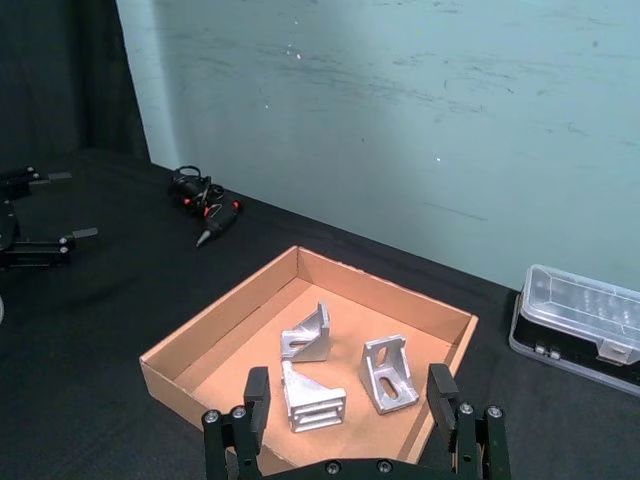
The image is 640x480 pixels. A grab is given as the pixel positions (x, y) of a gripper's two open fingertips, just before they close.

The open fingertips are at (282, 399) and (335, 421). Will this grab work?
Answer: No

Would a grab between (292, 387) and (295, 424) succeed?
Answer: No

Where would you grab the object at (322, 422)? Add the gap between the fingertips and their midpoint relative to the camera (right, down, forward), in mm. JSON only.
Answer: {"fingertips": [[260, 392], [359, 428]], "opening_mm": 80, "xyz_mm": [-8, 127, 295]}

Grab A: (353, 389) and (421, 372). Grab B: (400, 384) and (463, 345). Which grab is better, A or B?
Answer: A

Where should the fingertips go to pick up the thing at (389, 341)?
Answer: [[353, 389], [413, 359]]

